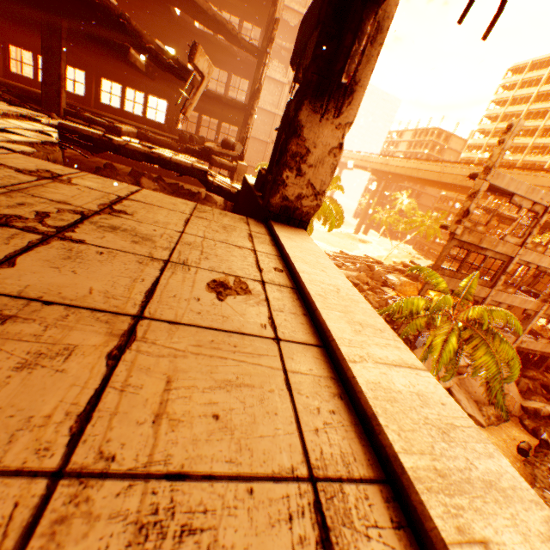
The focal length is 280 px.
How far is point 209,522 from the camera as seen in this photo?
1.81ft

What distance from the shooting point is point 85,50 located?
13.9 meters

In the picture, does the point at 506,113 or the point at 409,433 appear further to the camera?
the point at 506,113

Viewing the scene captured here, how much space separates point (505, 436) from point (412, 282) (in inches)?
774

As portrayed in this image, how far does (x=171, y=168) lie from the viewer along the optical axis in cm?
741

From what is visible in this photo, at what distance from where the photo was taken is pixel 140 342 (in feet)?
3.05

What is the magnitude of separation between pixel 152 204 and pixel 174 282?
4.57 feet

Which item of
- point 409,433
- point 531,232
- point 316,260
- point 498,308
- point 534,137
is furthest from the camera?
point 534,137

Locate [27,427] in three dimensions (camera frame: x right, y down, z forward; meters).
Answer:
(-0.54, 0.33, 0.60)

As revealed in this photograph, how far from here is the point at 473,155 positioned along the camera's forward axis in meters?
61.3

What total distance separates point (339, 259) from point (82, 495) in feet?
132

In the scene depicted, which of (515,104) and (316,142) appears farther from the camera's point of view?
(515,104)

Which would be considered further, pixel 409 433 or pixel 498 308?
pixel 498 308

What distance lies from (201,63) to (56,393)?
32.2 feet

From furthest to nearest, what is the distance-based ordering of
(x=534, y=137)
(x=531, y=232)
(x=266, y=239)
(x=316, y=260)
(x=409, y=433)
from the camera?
1. (x=534, y=137)
2. (x=531, y=232)
3. (x=266, y=239)
4. (x=316, y=260)
5. (x=409, y=433)

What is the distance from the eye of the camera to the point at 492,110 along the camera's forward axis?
59.2m

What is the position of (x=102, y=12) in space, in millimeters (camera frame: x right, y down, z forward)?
(-4070, -6202, 6496)

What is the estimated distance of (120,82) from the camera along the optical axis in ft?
59.1

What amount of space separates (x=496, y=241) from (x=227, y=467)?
67.9ft

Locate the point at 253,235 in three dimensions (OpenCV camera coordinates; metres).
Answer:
(-0.20, -0.37, 2.56)

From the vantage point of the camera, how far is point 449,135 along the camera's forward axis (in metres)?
73.5

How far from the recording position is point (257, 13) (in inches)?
688

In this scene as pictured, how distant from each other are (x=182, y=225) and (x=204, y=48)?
21534 millimetres
